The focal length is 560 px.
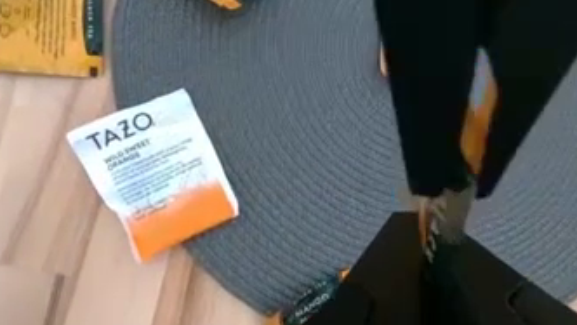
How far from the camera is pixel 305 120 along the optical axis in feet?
1.113

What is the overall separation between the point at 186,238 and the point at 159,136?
0.059 meters

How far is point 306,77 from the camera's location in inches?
13.44

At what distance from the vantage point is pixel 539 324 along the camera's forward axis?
0.061 meters

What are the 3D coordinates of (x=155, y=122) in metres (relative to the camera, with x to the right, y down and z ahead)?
(-0.072, -0.022, 0.325)

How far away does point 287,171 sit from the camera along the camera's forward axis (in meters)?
0.336

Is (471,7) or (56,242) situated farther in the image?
(56,242)

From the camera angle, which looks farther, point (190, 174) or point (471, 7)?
point (190, 174)

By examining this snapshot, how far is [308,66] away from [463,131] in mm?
284

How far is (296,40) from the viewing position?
13.49 inches

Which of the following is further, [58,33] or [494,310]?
[58,33]

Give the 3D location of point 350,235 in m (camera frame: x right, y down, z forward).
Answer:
(0.038, 0.044, 0.337)

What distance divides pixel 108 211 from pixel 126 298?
48mm

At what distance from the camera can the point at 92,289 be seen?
32.0 centimetres

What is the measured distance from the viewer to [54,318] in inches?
12.48

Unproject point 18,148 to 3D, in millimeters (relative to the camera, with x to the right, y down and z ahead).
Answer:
(-143, -8, 322)

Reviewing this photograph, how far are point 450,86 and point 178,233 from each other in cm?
27.6

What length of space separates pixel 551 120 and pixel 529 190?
51 millimetres

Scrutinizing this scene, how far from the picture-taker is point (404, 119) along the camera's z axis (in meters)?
0.062

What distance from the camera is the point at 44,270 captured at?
1.045ft

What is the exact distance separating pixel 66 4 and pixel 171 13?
55 mm
